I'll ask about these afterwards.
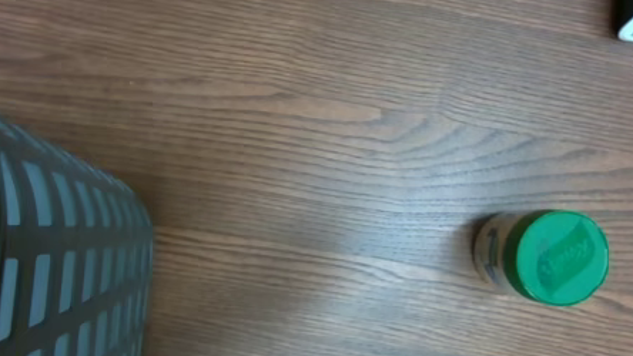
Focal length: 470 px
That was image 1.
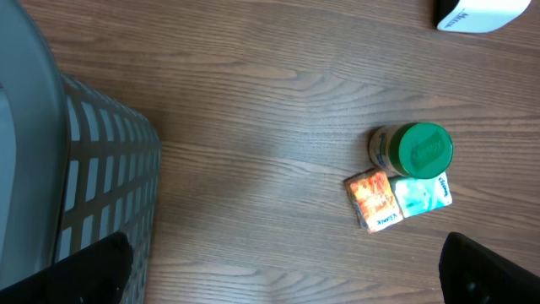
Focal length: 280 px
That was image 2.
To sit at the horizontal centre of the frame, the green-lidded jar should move left.
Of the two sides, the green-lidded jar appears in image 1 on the right.
